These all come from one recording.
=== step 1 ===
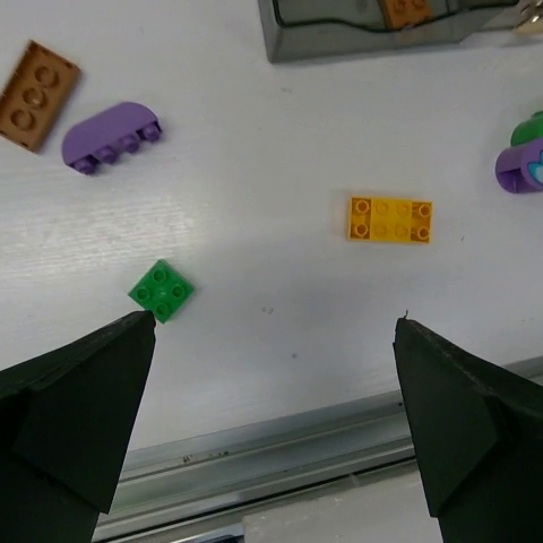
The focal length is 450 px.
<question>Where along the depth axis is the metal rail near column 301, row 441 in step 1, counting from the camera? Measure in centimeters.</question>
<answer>about 34.6 cm</answer>
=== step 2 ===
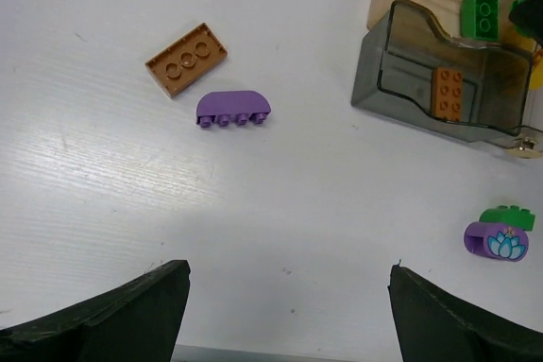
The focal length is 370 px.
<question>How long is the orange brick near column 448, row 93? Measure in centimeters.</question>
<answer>about 5.4 cm</answer>
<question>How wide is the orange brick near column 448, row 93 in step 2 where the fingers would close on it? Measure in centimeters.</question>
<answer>about 3.3 cm</answer>
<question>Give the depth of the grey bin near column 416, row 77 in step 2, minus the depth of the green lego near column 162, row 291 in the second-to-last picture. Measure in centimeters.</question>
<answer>9.6 cm</answer>
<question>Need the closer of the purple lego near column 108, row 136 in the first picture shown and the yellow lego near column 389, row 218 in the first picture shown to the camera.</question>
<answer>the purple lego</answer>
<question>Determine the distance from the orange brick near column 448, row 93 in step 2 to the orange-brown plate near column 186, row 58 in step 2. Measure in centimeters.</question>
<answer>about 26.6 cm</answer>
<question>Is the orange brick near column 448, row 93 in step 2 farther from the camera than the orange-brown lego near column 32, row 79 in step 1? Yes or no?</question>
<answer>yes</answer>
